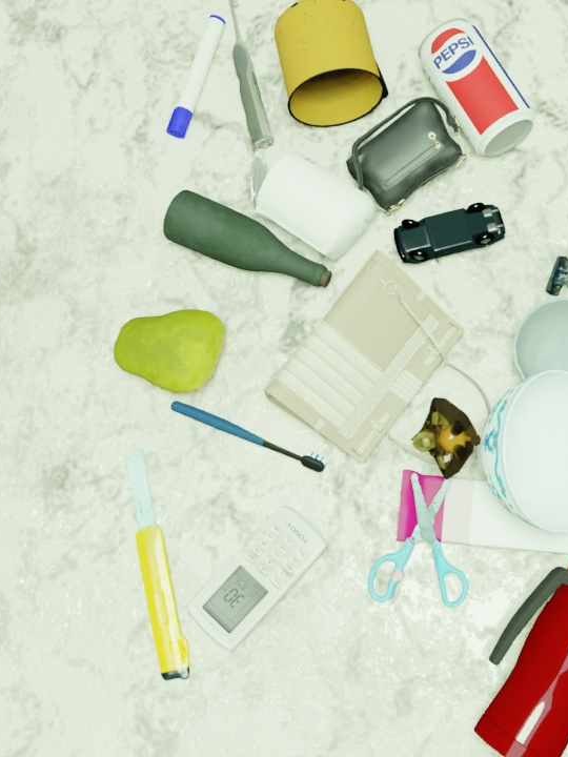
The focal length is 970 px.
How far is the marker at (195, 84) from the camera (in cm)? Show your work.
Edges: (218, 15), (173, 138)
Real size across the line of sight ≈ 14.1 cm
Apparent size = √((218 − 173)² + (138 − 15)²) = 131 px
Depth = focal length × real size ÷ apparent size = 970 × 14.1 ÷ 131 = 104.4 cm
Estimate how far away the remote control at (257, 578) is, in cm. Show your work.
Edges: (307, 521), (205, 632)
Real size across the line of sight ≈ 14.2 cm
Apparent size = √((307 − 205)² + (632 − 521)²) = 151 px
Depth = focal length × real size ÷ apparent size = 970 × 14.2 ÷ 151 = 91.2 cm
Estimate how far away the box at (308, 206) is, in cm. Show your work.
Edges: (265, 166), (365, 231)
Real size across the line of sight ≈ 12.0 cm
Apparent size = √((365 − 265)² + (231 − 166)²) = 119 px
Depth = focal length × real size ÷ apparent size = 970 × 12.0 ÷ 119 = 97.8 cm
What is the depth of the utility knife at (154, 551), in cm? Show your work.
Edges: (131, 453), (178, 678)
Real size across the line of sight ≈ 21.9 cm
Apparent size = √((178 − 131)² + (678 − 453)²) = 230 px
Depth = focal length × real size ÷ apparent size = 970 × 21.9 ÷ 230 = 92.4 cm
